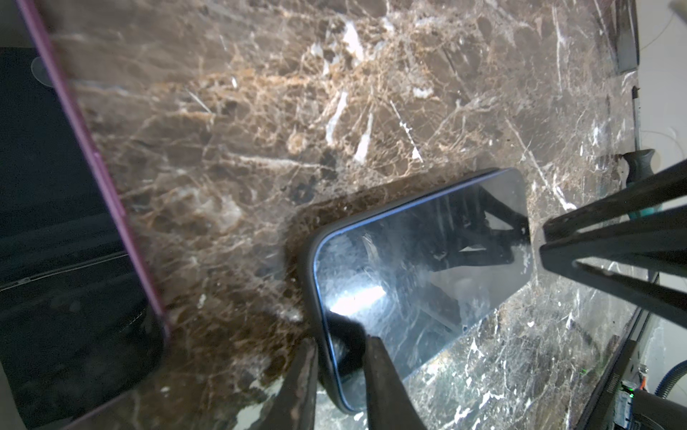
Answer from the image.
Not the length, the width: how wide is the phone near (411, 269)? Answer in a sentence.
In reality, the phone near (411, 269) is 7.3cm wide.
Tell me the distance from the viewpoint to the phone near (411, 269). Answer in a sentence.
The camera is separated from the phone near (411, 269) by 10.8cm.
